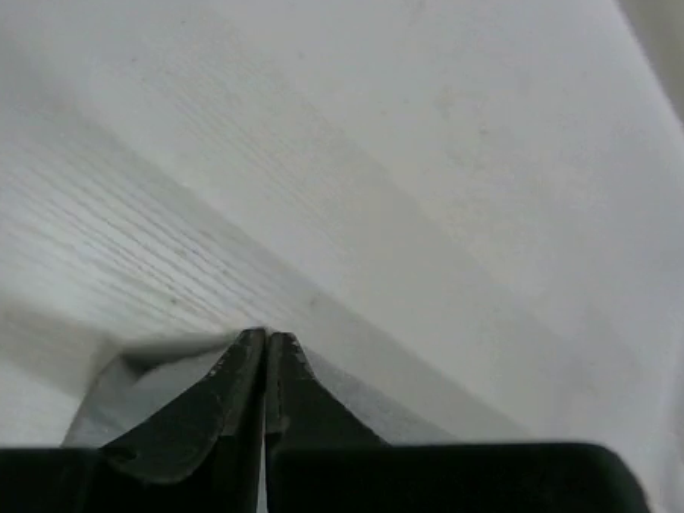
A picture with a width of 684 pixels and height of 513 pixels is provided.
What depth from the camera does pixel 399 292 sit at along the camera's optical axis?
34.9cm

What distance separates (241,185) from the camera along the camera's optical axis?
275mm

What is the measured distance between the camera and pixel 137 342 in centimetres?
24.2

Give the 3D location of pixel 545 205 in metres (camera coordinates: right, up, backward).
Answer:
(0.149, 0.037, -0.453)

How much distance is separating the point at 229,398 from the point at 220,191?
0.601ft

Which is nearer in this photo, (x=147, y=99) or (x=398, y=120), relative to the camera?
(x=147, y=99)

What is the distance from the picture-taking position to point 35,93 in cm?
21.4

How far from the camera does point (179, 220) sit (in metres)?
0.254

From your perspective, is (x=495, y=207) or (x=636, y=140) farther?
(x=636, y=140)

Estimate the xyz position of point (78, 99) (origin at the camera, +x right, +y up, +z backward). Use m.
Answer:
(-0.103, 0.062, -0.224)

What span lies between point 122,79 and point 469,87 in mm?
231

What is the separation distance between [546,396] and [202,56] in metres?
0.356

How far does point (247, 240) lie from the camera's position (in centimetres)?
27.8

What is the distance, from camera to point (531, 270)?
443 millimetres

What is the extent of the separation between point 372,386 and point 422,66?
0.189m

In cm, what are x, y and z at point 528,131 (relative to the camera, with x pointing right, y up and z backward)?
(13.0, 8.8, -43.4)

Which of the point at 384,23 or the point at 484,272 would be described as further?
the point at 484,272

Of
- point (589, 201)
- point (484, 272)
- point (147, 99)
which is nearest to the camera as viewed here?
point (147, 99)

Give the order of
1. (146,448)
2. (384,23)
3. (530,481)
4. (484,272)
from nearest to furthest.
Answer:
(530,481), (146,448), (384,23), (484,272)

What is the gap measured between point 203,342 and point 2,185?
10.6cm

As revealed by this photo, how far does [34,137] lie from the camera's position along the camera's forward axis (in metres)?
0.213

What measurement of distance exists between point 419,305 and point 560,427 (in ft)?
0.659

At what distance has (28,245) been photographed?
0.212 m
